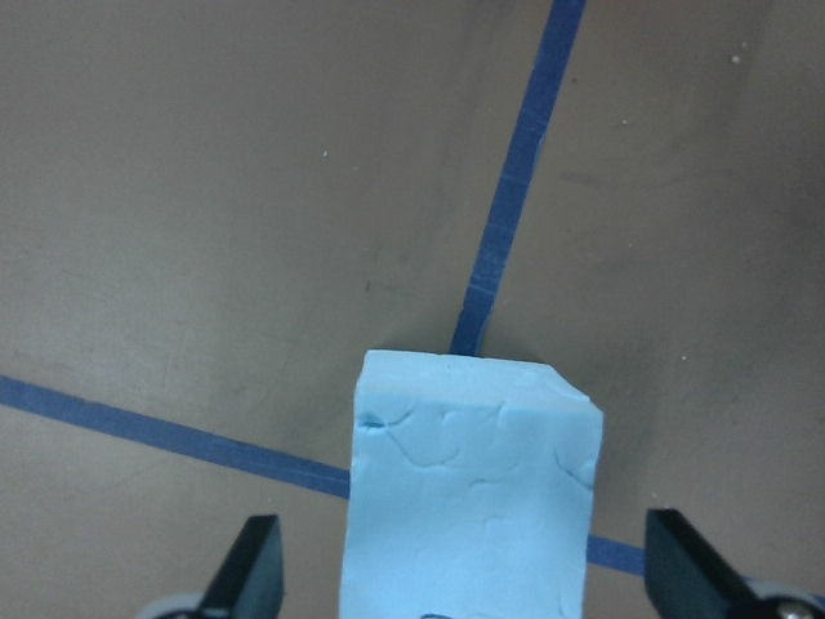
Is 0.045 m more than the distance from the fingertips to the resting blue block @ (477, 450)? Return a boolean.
True
